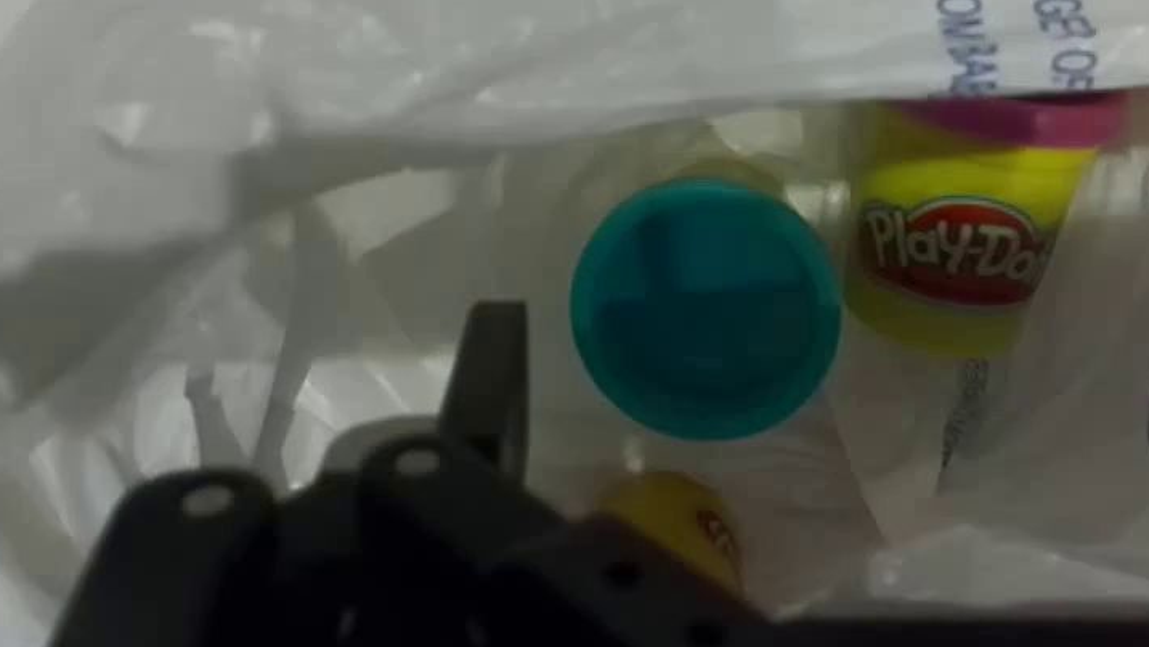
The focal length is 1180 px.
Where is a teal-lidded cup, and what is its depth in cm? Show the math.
Location: (702, 283)
Edge pixels: (645, 187), (766, 429)
Span in the image = √((766 − 645)² + (429 − 187)²) = 271 px
Real span ≈ 5.3 cm
Depth = focal length × real span ÷ span in the image = 1180 × 5.3 ÷ 271 = 23.1 cm
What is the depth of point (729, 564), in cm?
26.8
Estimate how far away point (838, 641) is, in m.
0.09
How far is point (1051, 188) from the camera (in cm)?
21.7
